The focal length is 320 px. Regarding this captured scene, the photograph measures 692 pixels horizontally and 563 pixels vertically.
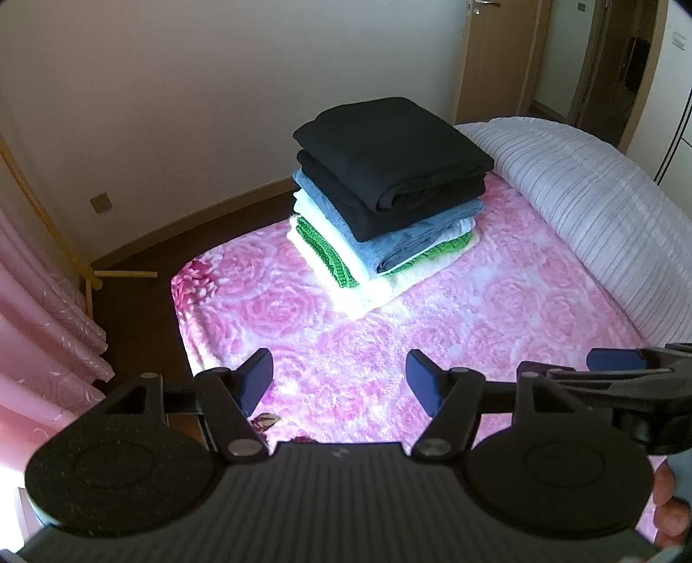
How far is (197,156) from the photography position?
49.67 inches

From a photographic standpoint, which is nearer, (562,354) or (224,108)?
(562,354)

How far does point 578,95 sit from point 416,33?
7.341 ft

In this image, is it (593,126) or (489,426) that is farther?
(593,126)

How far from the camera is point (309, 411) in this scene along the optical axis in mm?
447

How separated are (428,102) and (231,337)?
174.4 centimetres

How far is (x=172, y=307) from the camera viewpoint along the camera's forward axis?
3.951ft

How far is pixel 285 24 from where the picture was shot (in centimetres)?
100.7

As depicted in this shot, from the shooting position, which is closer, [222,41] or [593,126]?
[222,41]

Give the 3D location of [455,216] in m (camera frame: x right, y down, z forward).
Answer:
(0.189, -0.099, 0.497)

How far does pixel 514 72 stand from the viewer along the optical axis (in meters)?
1.586

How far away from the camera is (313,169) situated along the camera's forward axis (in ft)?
1.660

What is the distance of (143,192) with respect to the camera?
1.228 m

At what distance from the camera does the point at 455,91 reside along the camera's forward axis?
5.430 feet

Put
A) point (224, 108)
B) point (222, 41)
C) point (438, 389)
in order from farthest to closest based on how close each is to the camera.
point (224, 108), point (222, 41), point (438, 389)

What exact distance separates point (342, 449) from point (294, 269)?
55.1cm

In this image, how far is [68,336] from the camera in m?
0.740

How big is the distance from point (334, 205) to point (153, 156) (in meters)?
1.093

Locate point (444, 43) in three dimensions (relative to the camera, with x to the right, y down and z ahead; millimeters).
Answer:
(583, -1287, 1372)

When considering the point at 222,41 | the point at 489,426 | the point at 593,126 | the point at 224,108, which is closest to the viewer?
the point at 489,426

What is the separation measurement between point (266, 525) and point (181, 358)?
1212mm

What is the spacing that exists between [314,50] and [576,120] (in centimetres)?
292.3

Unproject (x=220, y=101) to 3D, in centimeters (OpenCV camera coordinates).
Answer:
(-48.8, -72.8, 114.0)
